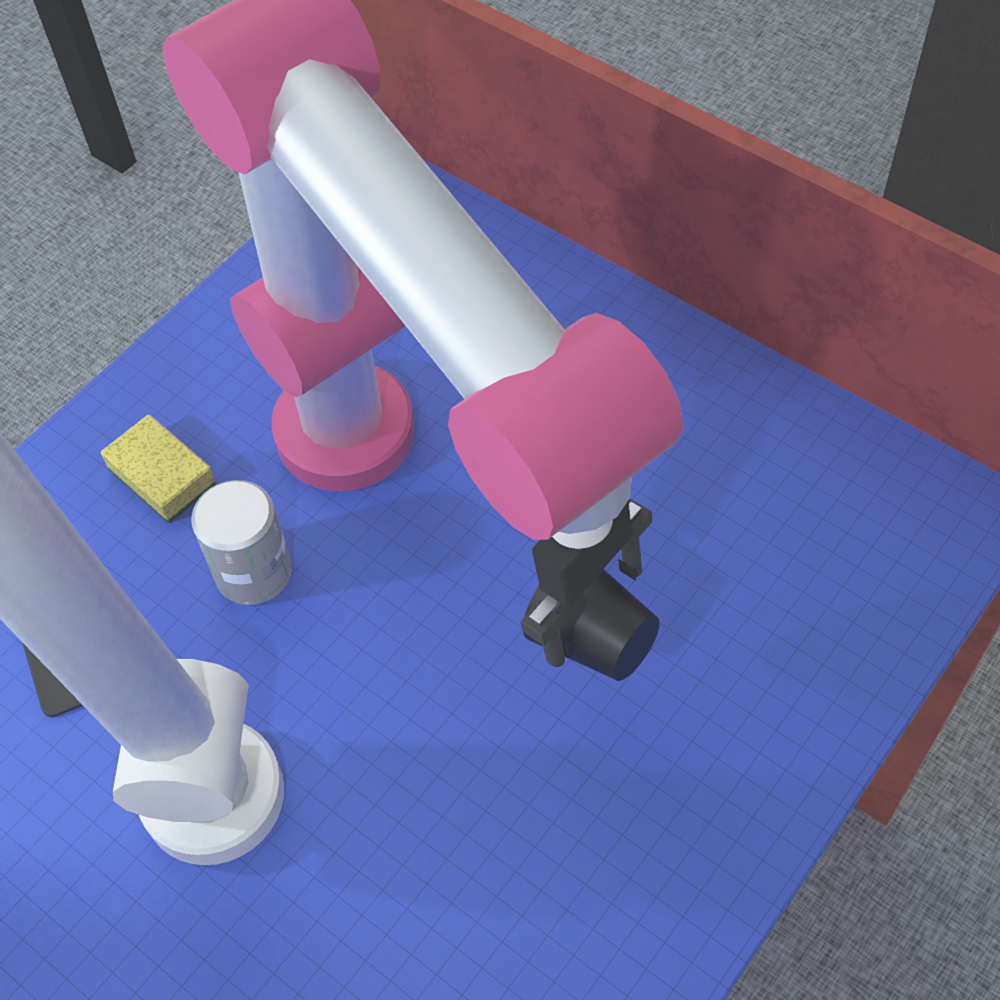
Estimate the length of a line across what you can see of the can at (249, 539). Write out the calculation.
Actual size ≈ 7.1 cm
Endpoints: (204, 555), (280, 530)
Size in pixels = √((280 − 204)² + (555 − 530)²) = 80 px
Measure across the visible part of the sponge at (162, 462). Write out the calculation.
Actual size ≈ 6.7 cm
Endpoints: (136, 493), (181, 442)
Size in pixels = √((181 − 136)² + (493 − 442)²) = 68 px
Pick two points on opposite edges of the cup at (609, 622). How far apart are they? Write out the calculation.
Actual size ≈ 7.1 cm
Endpoints: (576, 661), (634, 596)
Size in pixels = √((634 − 576)² + (661 − 596)²) = 87 px
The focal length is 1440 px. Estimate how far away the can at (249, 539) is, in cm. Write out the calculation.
Depth = focal length × actual size ÷ size in pixels = 1440 × 7.1 ÷ 80 = 127.8 cm
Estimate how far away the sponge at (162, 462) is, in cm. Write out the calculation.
Depth = focal length × actual size ÷ size in pixels = 1440 × 6.7 ÷ 68 = 141.9 cm
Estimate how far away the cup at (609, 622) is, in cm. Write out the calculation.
Depth = focal length × actual size ÷ size in pixels = 1440 × 7.1 ÷ 87 = 117.5 cm
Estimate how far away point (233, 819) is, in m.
1.213
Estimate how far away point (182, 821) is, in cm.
116.4
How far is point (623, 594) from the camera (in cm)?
117.0
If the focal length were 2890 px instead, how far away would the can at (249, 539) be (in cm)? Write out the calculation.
Depth = focal length × actual size ÷ size in pixels = 2890 × 7.1 ÷ 80 = 256.5 cm
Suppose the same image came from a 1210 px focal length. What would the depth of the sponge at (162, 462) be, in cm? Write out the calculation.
Depth = focal length × actual size ÷ size in pixels = 1210 × 6.7 ÷ 68 = 119.2 cm
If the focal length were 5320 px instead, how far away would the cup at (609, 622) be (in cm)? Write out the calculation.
Depth = focal length × actual size ÷ size in pixels = 5320 × 7.1 ÷ 87 = 434.2 cm
